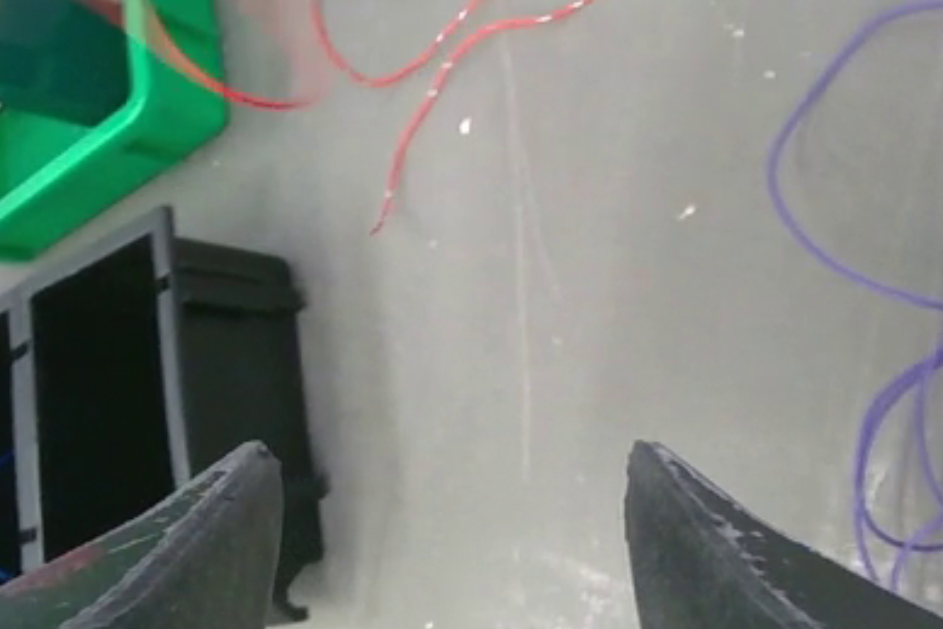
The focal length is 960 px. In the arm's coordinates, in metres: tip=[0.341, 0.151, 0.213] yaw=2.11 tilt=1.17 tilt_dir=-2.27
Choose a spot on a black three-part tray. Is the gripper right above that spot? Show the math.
Black three-part tray: pixel (42, 421)
Spot straight below the gripper: (825, 488)
Gap right in the picture ≈ -0.338 m
Gap up in the picture ≈ 0.032 m
Picture right, in the arm's axes = (cos(yaw), sin(yaw)) = (cos(2.11), sin(2.11)) = (-0.513, 0.858)
Picture up, in the arm's axes = (-sin(yaw), cos(yaw)) = (-0.858, -0.513)
Move = gap right * picture right + gap up * picture up = -0.338 * (-0.513, 0.858) + 0.032 * (-0.858, -0.513) = (0.146, -0.306) m
Target = tip + move = (0.341, 0.151) + (0.146, -0.306) = (0.487, -0.155) m
Length of the move = sqrt(0.146^2 + (-0.306)^2) = 0.339 m
Lined up (within 0.02 m)? 0.339 >= 0.02, so no
